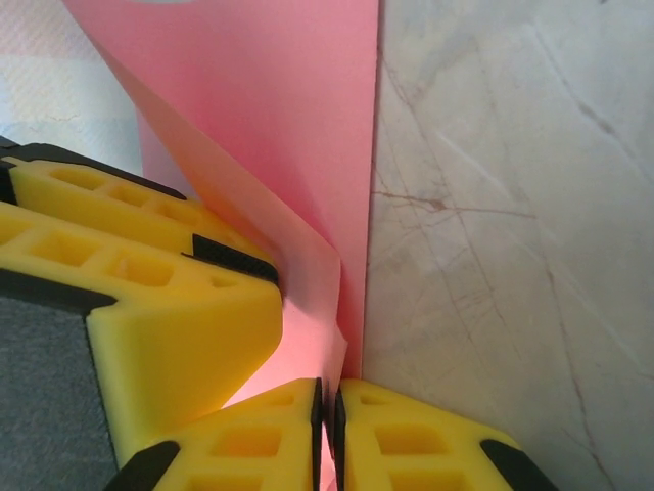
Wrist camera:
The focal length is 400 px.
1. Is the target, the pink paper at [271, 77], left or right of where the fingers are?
Hmm, left.
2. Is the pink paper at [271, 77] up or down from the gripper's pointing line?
Go up.
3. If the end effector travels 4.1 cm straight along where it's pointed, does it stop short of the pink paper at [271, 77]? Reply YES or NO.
NO
